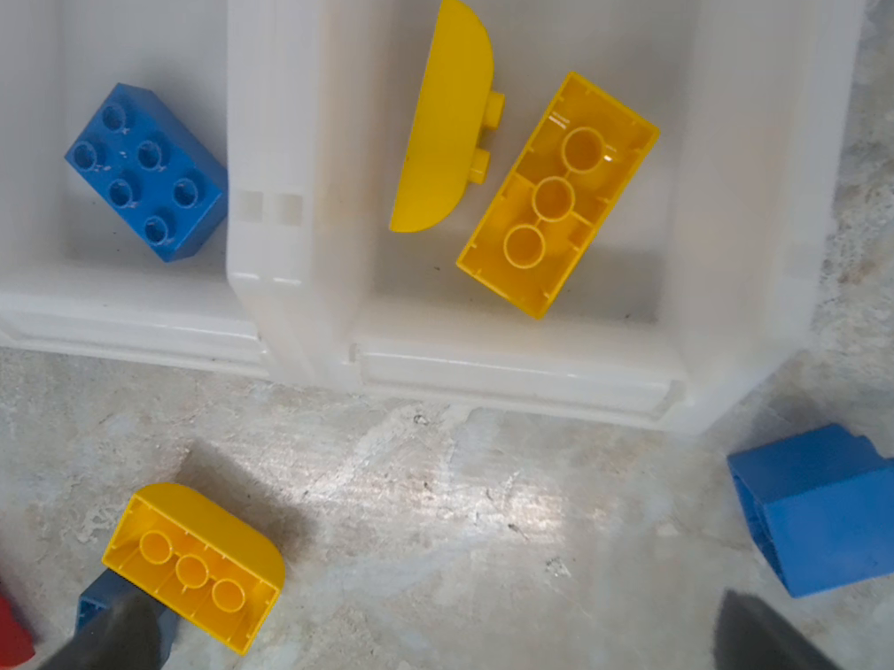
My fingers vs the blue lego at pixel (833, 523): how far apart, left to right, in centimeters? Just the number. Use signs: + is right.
11.6
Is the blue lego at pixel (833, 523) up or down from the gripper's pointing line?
down
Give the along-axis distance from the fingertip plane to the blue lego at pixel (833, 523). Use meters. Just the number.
0.071
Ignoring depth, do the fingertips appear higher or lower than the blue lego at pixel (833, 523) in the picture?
lower
